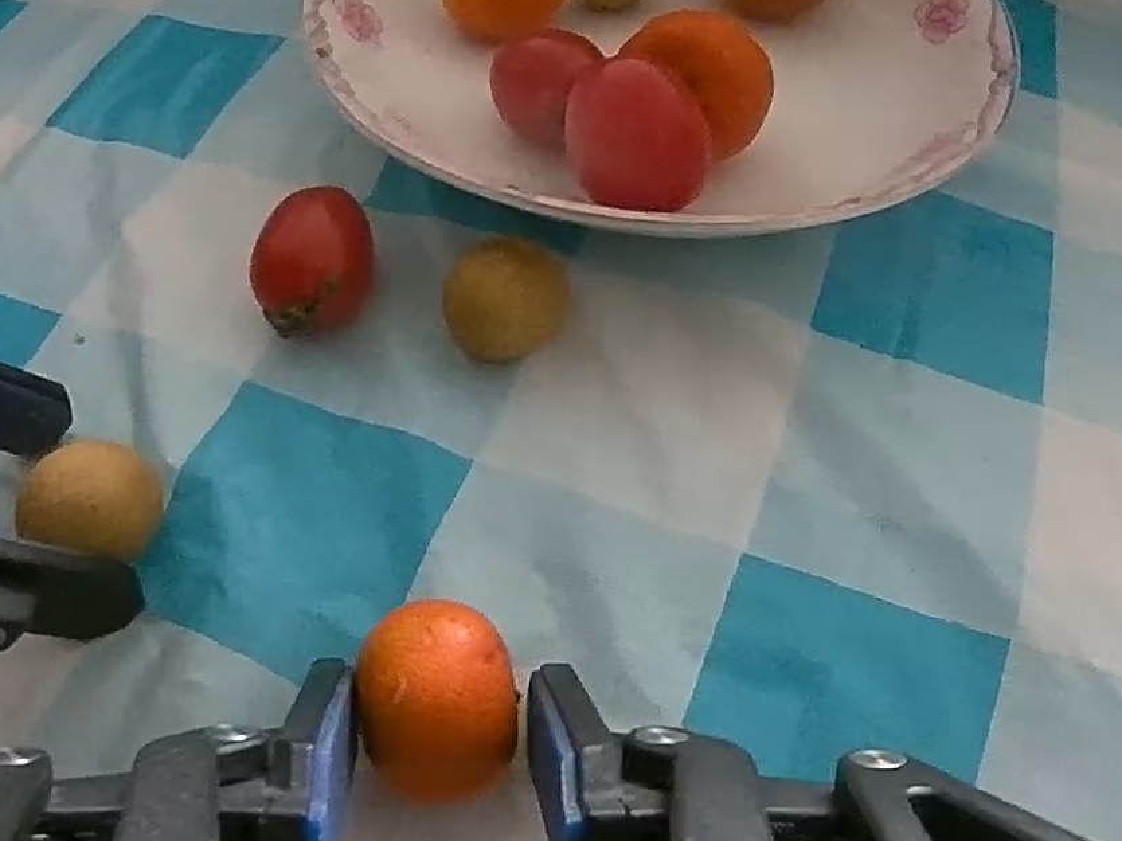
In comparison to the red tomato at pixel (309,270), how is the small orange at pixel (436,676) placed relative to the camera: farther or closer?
Closer.
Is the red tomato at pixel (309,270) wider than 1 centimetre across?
Yep.
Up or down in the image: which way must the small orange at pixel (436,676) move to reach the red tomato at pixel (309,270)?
Up.
